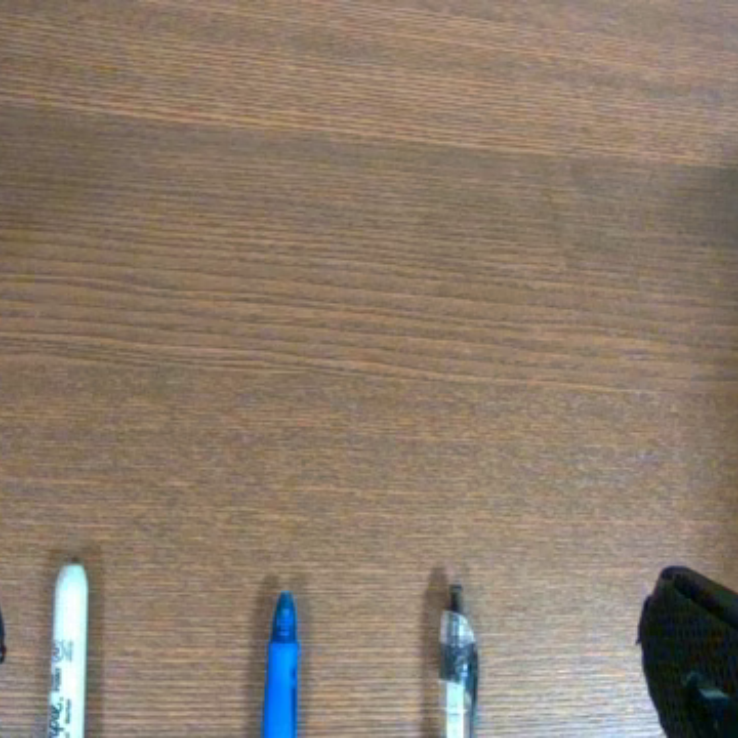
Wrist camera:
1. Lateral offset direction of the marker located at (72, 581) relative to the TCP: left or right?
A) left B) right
A)
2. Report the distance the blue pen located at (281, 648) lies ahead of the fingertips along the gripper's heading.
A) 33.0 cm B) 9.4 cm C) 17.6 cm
B)
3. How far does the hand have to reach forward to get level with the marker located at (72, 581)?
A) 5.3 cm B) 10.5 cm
B)
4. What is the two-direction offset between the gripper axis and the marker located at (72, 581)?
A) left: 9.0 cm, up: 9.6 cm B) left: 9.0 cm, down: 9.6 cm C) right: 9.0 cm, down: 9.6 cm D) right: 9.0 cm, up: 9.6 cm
B)
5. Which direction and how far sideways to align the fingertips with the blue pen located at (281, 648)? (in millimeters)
Left: 17 mm
